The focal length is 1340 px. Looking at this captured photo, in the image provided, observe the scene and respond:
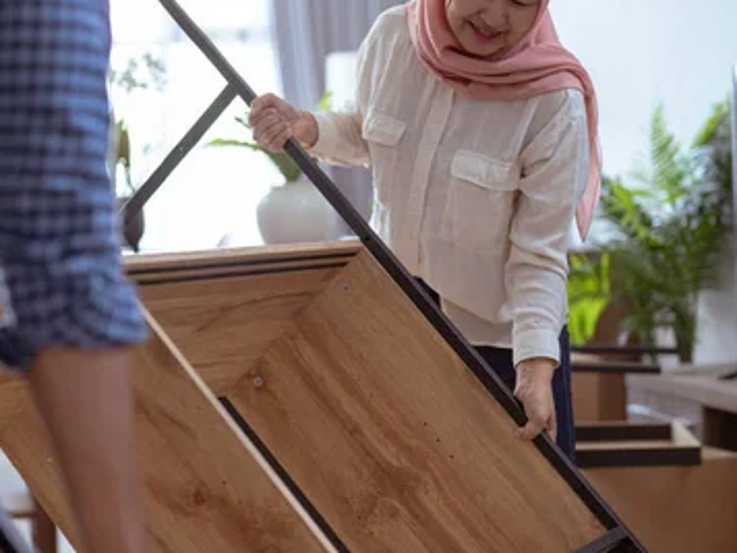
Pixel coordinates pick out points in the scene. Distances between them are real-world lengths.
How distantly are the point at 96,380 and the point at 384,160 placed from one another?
1.12 m

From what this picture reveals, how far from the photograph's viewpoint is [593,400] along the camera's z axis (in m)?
3.34

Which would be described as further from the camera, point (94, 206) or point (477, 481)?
point (477, 481)

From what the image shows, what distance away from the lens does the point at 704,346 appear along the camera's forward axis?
3475mm

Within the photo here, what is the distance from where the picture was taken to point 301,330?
180 cm

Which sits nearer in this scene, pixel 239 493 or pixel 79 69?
pixel 79 69

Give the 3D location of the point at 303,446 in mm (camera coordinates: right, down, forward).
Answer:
(-89, 231, 1819)

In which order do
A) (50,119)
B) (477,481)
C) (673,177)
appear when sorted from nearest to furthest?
(50,119) → (477,481) → (673,177)

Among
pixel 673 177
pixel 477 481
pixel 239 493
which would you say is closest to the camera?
pixel 239 493

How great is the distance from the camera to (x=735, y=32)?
10.7 feet

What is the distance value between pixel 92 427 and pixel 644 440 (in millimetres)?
2082

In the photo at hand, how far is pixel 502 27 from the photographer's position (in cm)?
176

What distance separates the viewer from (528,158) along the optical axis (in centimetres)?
176

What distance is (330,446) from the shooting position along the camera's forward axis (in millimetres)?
1793

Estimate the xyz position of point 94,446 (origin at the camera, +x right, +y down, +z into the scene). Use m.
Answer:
(-0.16, 0.10, 0.76)

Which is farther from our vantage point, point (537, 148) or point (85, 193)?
point (537, 148)

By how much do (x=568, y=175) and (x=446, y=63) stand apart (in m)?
0.22

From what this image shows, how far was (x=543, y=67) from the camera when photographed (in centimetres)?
178

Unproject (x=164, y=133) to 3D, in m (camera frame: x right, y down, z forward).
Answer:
(-0.78, -0.54, 5.05)

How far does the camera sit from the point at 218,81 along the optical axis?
5188 millimetres

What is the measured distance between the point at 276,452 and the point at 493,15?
2.16 feet

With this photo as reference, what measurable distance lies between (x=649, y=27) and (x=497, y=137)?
2085 mm

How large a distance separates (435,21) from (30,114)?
1.13m
